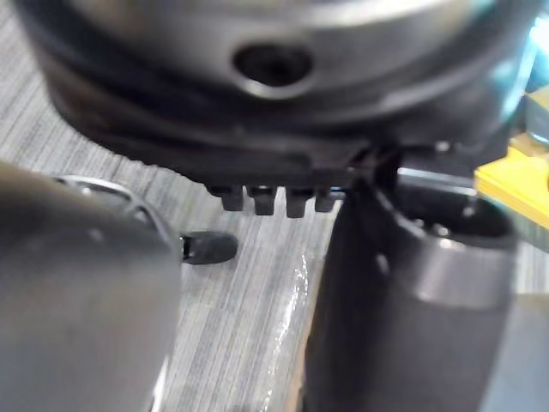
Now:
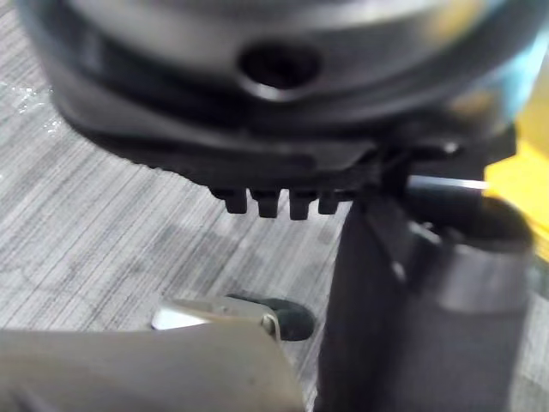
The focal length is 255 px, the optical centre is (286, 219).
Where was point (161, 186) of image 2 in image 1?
[55, 150]
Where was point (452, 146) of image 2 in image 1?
moved
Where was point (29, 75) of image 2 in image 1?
out of view
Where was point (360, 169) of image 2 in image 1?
on the gripper
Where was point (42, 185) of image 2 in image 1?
out of view
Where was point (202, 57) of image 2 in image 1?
moved
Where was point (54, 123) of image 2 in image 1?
out of view
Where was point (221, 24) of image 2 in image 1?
moved
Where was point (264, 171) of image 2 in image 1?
on the gripper
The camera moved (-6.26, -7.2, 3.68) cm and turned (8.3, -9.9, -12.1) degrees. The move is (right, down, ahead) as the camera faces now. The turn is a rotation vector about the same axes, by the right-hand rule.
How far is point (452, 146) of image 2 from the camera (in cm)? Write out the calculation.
In image 1: it moved, so can't triangulate
Depth ≈ 5.1 cm
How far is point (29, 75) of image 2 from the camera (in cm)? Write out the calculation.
In image 1: out of view, so can't triangulate
Depth ≈ 57.7 cm
